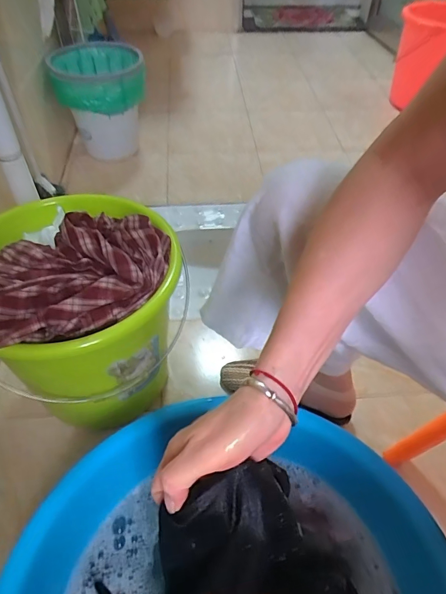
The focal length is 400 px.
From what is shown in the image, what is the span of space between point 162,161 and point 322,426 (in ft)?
3.425

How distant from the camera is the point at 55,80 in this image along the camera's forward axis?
1.036 m

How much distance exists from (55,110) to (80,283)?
35.25 inches

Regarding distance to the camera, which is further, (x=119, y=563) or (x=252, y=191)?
(x=252, y=191)

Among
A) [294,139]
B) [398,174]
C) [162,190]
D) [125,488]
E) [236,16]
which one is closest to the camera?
[398,174]

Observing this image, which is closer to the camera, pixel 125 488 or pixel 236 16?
pixel 125 488

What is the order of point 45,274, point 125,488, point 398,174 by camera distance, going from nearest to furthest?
point 398,174 → point 45,274 → point 125,488

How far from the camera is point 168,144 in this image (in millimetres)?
1339

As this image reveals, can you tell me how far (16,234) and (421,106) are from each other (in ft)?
1.911

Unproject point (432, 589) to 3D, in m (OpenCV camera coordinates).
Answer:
(0.228, 0.319, 0.432)

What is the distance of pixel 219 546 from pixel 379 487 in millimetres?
293

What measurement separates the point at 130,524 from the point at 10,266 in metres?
0.380

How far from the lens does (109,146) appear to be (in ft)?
3.978

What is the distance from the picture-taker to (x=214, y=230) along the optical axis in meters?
1.098

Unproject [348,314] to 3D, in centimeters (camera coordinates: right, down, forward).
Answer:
(10.0, 1.4, 31.6)

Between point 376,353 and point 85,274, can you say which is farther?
point 85,274

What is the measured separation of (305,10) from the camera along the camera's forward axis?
7.838 feet

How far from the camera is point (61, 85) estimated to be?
1.039 metres

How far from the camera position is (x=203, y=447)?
0.269m

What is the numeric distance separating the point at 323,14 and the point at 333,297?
2.642 m

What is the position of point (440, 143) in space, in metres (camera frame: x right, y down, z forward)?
(0.150, -0.106, 0.273)

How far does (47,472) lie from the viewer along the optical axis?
24.95 inches

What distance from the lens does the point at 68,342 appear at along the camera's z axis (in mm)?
460
